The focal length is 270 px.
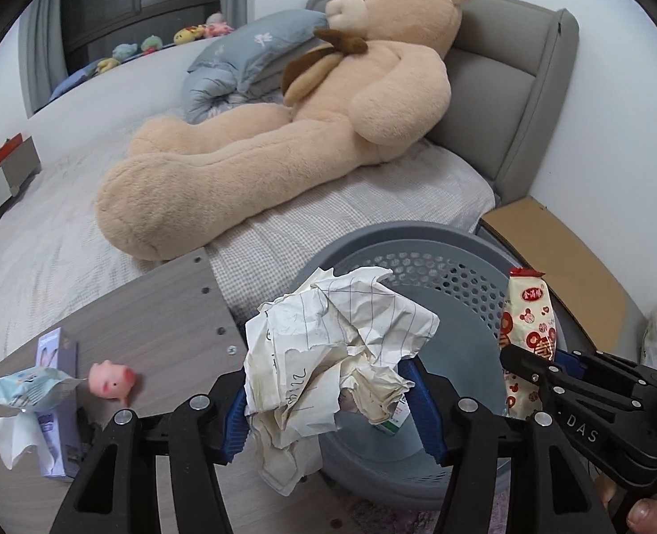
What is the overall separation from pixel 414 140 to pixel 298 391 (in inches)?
20.23

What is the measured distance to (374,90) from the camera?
1.383 feet

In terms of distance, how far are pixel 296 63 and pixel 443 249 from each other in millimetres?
623

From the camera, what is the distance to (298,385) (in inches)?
3.42

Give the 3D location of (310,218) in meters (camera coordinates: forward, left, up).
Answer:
(0.495, 0.033, 0.088)

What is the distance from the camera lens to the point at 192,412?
0.217ft

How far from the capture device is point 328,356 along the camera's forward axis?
0.095 metres

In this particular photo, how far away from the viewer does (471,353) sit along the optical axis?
0.308 m

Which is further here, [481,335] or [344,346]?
[481,335]

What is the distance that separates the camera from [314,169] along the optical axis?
47.9cm

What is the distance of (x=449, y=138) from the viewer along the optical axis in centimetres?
72.7

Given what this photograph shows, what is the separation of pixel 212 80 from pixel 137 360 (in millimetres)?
978

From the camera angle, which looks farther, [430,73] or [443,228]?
[430,73]

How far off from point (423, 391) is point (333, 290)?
50mm

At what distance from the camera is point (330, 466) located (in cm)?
13.2

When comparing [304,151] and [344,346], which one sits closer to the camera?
[344,346]

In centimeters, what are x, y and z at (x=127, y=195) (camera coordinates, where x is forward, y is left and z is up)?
(27.5, 25.9, 9.6)
